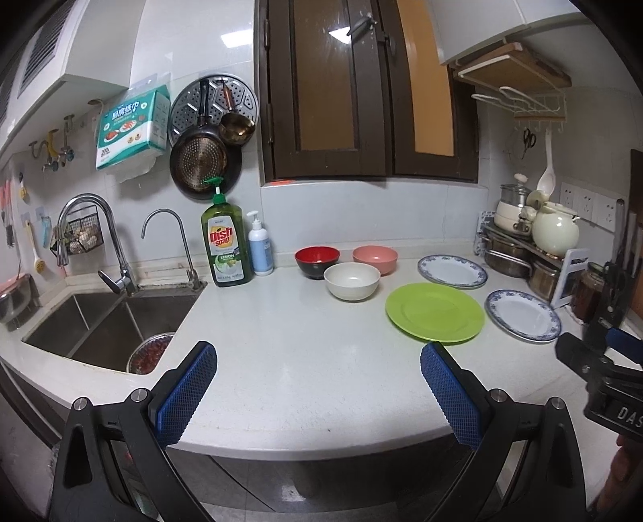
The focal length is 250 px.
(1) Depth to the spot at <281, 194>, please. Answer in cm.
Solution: 66.2 cm
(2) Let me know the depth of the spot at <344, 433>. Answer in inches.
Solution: 10.3 in
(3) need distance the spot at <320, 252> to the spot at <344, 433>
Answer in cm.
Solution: 50.2 cm
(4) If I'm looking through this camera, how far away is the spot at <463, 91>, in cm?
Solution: 58.2 cm
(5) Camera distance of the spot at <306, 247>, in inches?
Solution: 28.9 in
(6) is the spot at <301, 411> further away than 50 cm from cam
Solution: No
